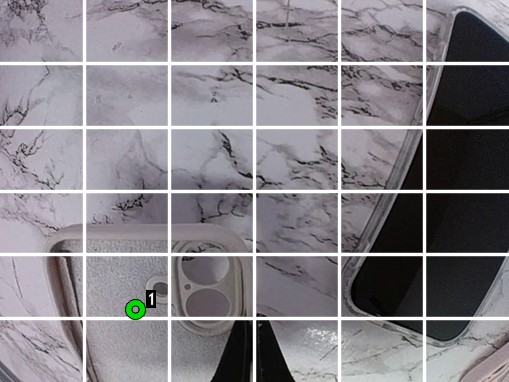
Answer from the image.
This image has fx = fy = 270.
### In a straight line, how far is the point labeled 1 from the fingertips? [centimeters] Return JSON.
{"estimate_cm": 5.0}

